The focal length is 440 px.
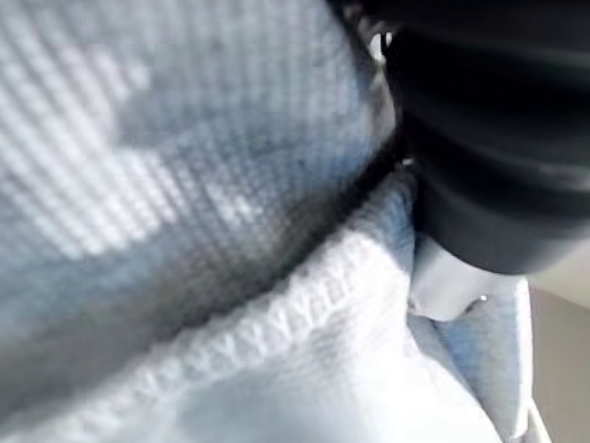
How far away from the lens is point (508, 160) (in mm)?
77

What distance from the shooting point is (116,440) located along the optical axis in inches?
3.57

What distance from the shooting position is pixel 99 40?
63 millimetres

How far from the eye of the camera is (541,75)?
0.066 metres

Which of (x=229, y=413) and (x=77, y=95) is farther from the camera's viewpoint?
(x=229, y=413)

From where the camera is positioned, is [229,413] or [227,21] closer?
[227,21]

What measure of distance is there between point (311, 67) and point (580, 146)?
43mm

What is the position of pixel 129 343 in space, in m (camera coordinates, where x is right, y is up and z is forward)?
(-0.033, -0.024, 0.087)

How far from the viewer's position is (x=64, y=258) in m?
0.078

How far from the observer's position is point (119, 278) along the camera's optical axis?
0.275ft

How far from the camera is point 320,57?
0.075 meters

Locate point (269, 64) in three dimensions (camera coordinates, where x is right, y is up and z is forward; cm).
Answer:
(-0.4, 2.6, 7.3)

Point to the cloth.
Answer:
[99, 147]

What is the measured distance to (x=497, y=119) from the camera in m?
0.072

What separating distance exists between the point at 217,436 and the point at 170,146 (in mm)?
66

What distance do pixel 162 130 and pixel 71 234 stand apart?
0.95 inches
